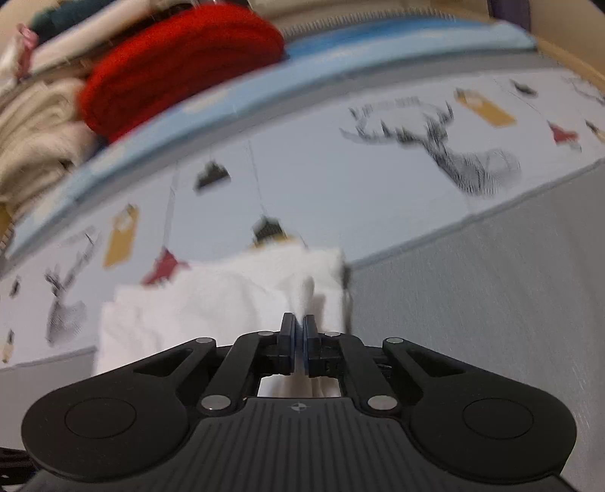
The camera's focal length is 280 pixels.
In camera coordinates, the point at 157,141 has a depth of 52.5 cm.
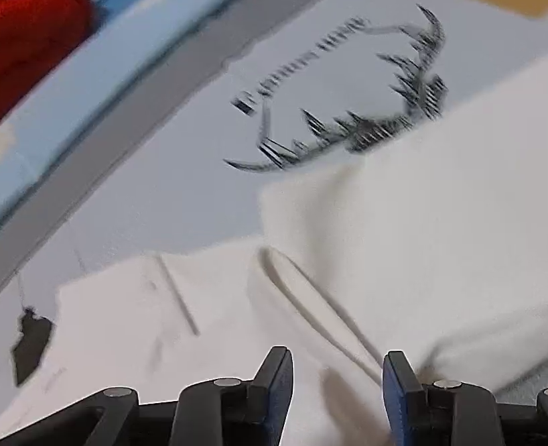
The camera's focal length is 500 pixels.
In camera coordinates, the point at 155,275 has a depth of 31.3 cm.
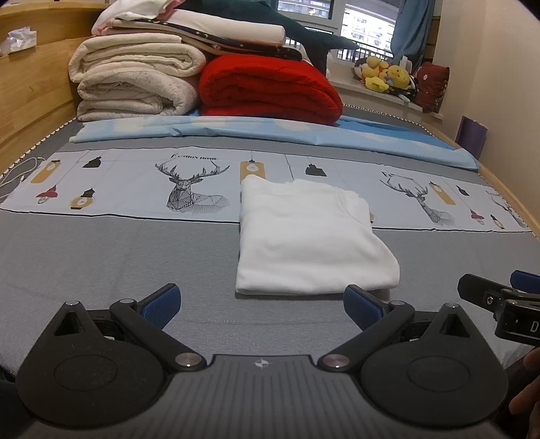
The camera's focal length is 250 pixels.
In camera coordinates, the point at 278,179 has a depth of 58.7 cm.
